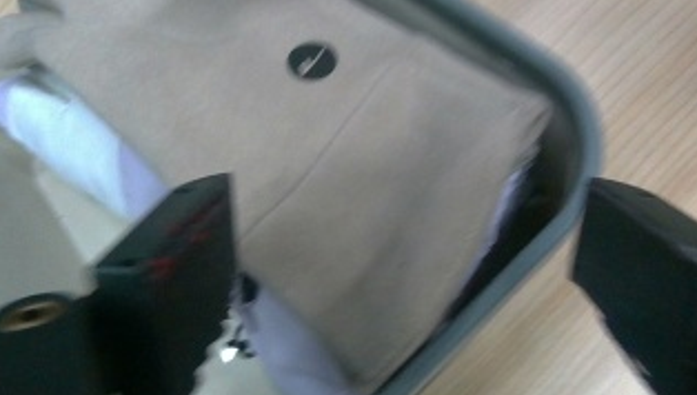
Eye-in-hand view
Is the surface at x=327, y=316 less than 18 cm away from where the picture was taken? Answer: Yes
From the camera, how far is the beige glove at x=336, y=134 in centimetres? Round it. Answer: About 14 cm
Depth estimate for the surface at x=305, y=353, please. (Unit: centimetres) Round it. Answer: About 12 cm
What's the camera's distance to the surface at x=331, y=205 in centimetres? Round it. Answer: About 13 cm
Measured from the camera, is the surface at x=695, y=85 farther than the surface at x=547, y=138? Answer: Yes
Does the gap between the lens and the surface at x=214, y=260 exceed 5 cm? Answer: Yes
how far away is the surface at x=544, y=389 from the camera in this shot
(Unit: centimetres) Round it. Answer: About 18 cm
